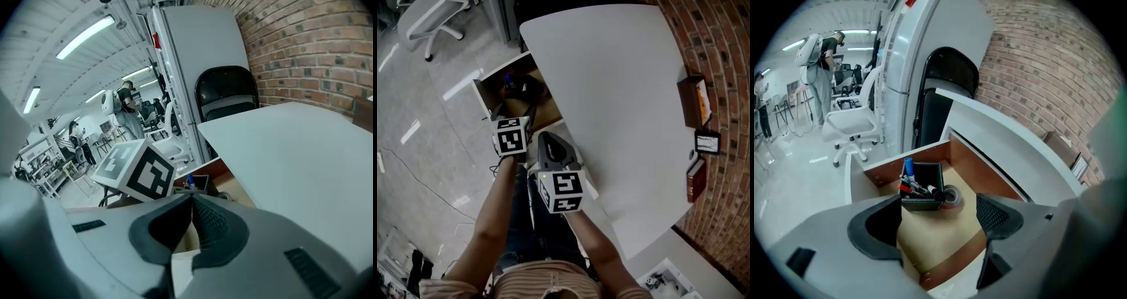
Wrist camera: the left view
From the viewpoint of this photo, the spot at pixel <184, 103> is 57.2 cm away.
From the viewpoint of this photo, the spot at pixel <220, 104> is 57.9 cm away.
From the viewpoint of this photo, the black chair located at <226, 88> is 50.4 cm away.
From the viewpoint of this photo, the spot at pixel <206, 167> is 41.6 cm away.
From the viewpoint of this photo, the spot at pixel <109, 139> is 350.0 cm away.
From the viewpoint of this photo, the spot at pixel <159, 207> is 7.5 cm away.
